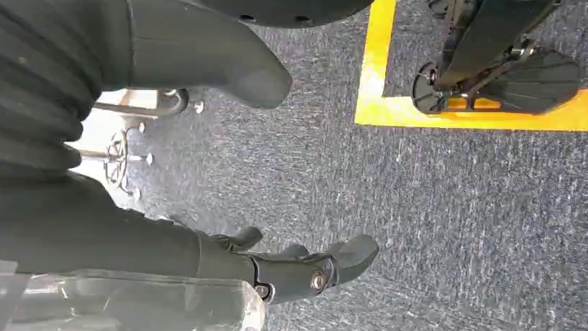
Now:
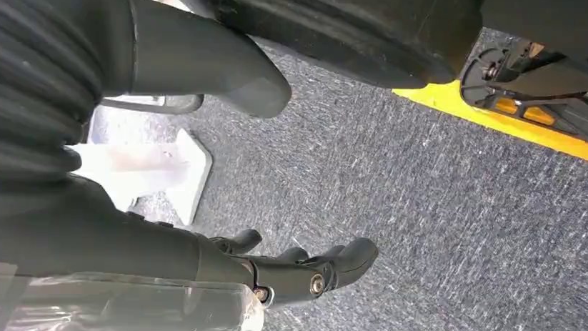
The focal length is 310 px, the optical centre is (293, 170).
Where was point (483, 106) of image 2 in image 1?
[437, 110]
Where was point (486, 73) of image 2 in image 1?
[430, 79]
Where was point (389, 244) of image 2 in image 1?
[394, 267]
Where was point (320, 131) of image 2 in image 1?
[298, 177]
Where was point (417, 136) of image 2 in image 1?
[389, 155]
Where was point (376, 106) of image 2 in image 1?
[344, 140]
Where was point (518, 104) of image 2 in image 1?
[465, 96]
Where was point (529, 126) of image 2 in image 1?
[483, 115]
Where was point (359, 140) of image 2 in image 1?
[337, 174]
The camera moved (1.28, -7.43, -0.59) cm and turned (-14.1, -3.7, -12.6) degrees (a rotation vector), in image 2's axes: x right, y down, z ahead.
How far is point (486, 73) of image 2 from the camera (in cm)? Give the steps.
Match in image 1: (430, 79)
Lens distortion: small
With the camera's turn undone = (430, 79) rotated by (14.1, 3.7, 12.6) degrees = (498, 24)
Disparity in y = 24 − 73 = -49 px
Pixels from centre = 24 − 170 = -146 px
Depth = (focal length × move down − pixels from centre × move ahead) / disparity = (310 × (-7.43) − (-146) × (-0.59)) / (-49) = (-2303.3 − 86.14) / (-49) = -2389.44 / (-49) = 48.8 cm
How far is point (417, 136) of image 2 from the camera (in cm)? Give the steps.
Match in image 1: (389, 155)
Lens distortion: small
With the camera's turn undone = (389, 155) rotated by (14.1, 3.7, 12.6) degrees = (425, 101)
Disparity in y = 101 − 136 = -35 px
Pixels from centre = 101 − 170 = -69 px
Depth = (focal length × move down − pixels from centre × move ahead) / disparity = (310 × (-7.43) − (-69) × (-0.59)) / (-35) = (-2303.3 − 40.71) / (-35) = -2344.01 / (-35) = 67.0 cm
